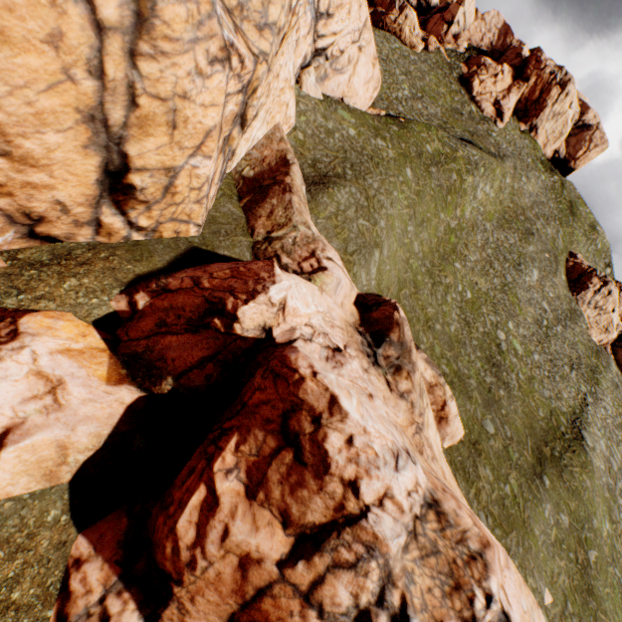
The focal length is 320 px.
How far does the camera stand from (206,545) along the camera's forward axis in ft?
28.3

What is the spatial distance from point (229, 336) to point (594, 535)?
33864 mm

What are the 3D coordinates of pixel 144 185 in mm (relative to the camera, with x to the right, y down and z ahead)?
(-6564, -4950, 12638)

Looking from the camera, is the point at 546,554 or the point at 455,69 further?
the point at 455,69

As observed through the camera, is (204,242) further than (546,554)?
No

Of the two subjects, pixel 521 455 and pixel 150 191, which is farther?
pixel 521 455

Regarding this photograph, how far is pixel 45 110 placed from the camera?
341 inches

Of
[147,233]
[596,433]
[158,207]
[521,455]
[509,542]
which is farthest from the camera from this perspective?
[596,433]

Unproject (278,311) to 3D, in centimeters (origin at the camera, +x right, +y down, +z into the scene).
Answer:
(-142, 0, 1374)

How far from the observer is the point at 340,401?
9.88m

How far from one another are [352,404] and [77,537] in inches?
350

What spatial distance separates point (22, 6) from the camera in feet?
22.4

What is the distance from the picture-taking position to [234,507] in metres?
9.12

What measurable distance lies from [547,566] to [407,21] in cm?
8210

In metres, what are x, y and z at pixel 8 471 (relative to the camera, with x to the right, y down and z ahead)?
(-8.29, 4.39, 8.72)

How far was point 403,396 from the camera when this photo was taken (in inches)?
687

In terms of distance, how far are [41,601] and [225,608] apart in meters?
4.70

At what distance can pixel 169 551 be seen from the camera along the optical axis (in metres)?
8.54

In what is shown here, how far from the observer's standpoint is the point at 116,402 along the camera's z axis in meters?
10.8

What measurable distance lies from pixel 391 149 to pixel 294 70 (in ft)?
41.5

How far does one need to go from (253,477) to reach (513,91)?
8186cm

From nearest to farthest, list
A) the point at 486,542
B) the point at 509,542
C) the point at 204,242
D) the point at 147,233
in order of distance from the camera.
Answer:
1. the point at 486,542
2. the point at 147,233
3. the point at 204,242
4. the point at 509,542

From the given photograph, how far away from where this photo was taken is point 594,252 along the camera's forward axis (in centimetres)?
6696
